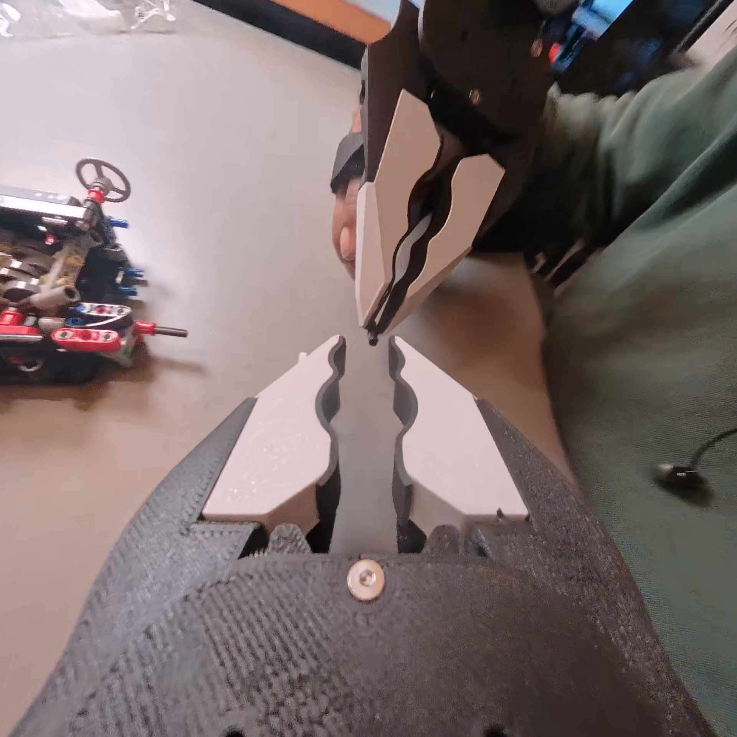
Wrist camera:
Range to pixel (x=344, y=677) (centimetres)?
4.1 cm or so.
I want to know how far pixel (x=562, y=211) is from the camera. [centimetres]
Roughly 31.0 cm from the viewpoint.
What's the spatial distance between pixel (x=344, y=677) and pixel (x=562, y=211) (centimetres)?
Estimated: 38.9 cm.
What's the length of the vector from pixel (x=32, y=72) to pixel (x=483, y=415) (centimetres)?
44.8 cm
How far is pixel (x=90, y=475) away from pixel (x=441, y=57) (centimetres)?
23.8 cm
Taking pixel (x=441, y=57) as the reference, how far behind it is pixel (x=599, y=257) in depth (centimetres)?
Roughly 14.2 cm.
